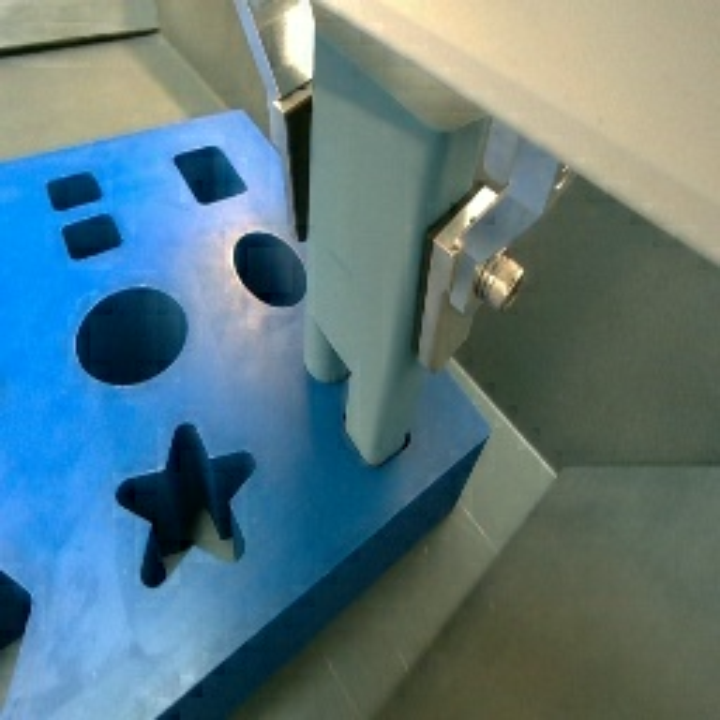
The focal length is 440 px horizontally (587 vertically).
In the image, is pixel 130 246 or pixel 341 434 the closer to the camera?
pixel 341 434

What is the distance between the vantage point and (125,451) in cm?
17.0

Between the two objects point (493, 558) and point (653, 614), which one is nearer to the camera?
point (653, 614)

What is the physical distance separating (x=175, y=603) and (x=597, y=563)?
0.159 m

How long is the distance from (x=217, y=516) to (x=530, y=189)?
0.513 feet

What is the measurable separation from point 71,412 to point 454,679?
169mm

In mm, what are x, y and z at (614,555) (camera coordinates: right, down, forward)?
(104, 58, 172)

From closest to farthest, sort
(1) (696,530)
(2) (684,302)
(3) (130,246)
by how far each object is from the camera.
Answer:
(1) (696,530) < (2) (684,302) < (3) (130,246)

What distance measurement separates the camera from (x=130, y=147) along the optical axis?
0.826 feet

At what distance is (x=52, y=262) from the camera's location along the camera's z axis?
20.8 cm

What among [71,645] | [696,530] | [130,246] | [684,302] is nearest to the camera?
[71,645]

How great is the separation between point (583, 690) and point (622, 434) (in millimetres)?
111

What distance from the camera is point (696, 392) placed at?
19.0 cm

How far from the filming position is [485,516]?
0.726ft

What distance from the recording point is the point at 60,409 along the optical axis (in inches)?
6.90

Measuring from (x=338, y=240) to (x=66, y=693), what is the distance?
127 millimetres

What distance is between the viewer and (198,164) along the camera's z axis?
0.264 metres

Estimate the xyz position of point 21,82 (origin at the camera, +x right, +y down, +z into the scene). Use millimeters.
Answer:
(-279, -175, 367)

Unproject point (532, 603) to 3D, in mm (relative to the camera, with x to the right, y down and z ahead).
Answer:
(72, 73, 173)

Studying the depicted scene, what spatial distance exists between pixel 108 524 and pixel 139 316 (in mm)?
92

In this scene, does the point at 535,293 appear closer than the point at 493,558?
No

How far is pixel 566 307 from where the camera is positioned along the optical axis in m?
0.224

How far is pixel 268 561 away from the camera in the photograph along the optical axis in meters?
0.156
